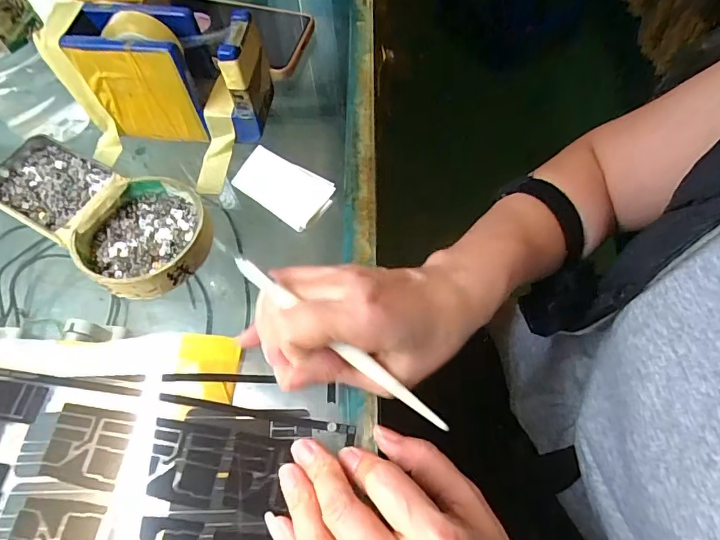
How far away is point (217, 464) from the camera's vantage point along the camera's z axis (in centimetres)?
24.1

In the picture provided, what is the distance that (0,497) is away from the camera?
0.777 feet

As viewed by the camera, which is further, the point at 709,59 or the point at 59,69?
the point at 709,59

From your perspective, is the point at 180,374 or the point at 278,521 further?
the point at 180,374

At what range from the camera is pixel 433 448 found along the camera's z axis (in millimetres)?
235

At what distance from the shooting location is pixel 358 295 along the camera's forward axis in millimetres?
225

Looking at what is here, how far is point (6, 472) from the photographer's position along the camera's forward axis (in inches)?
9.56

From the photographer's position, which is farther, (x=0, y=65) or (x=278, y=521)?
(x=0, y=65)

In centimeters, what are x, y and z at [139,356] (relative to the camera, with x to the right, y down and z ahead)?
(-12.8, 5.0, 26.7)

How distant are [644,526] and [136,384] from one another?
0.917 feet

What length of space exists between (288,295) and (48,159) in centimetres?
24.8

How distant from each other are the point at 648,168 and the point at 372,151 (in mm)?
189

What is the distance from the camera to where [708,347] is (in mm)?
220

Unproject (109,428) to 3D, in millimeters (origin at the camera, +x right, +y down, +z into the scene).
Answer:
(-134, 85, 248)

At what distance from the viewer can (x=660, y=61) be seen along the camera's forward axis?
113.6 centimetres

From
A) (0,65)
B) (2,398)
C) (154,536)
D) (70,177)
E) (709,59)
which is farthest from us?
(709,59)

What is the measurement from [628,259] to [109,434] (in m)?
0.321

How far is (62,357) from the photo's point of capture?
0.891 feet

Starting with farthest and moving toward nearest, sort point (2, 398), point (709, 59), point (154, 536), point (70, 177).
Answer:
point (709, 59), point (70, 177), point (2, 398), point (154, 536)

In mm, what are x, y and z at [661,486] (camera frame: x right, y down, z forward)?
(147, 105, 223)

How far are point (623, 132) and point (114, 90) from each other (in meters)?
0.363

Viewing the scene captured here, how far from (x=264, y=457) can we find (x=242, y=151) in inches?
8.90

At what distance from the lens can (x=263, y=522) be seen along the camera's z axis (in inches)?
9.09
